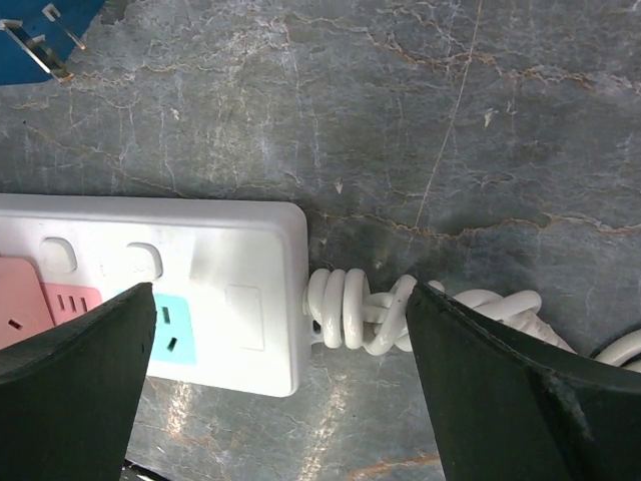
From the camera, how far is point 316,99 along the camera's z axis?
0.529 ft

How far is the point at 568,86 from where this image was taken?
145mm

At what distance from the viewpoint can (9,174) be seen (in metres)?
0.201

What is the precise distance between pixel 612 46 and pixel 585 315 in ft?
0.312

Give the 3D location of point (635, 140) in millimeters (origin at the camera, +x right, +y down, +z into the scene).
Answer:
(101, -32, 148)

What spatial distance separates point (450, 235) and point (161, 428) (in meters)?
0.199

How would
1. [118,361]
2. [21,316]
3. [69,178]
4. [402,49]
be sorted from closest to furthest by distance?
1. [118,361]
2. [402,49]
3. [21,316]
4. [69,178]

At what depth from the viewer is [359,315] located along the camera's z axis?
0.164m

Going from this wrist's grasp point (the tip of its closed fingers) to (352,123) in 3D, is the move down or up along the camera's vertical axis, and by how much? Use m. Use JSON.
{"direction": "up", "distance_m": 0.061}

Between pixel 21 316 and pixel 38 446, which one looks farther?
pixel 21 316

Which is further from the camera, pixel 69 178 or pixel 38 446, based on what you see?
pixel 69 178

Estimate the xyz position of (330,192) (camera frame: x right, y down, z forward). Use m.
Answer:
(0.003, -0.019, 0.174)

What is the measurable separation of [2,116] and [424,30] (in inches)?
7.41

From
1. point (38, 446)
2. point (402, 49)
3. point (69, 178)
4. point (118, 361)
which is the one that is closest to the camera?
point (38, 446)

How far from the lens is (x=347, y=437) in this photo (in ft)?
0.726

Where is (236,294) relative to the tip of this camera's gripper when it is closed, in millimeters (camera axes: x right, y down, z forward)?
(-18, 3, 15)

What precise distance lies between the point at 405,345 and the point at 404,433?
0.064m

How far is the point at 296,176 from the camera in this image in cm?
17.4

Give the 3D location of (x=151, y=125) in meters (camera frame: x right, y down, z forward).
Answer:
(-0.071, -0.048, 0.178)

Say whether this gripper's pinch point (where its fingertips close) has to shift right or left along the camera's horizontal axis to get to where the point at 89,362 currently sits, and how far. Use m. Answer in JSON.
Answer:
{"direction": "left", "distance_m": 0.038}

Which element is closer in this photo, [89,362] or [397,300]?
[89,362]

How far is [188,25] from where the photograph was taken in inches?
6.28

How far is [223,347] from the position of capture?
0.176 meters

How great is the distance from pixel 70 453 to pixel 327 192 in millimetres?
122

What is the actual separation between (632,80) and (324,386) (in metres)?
0.169

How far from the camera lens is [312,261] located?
18.7cm

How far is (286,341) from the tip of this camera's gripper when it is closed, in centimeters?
3.0
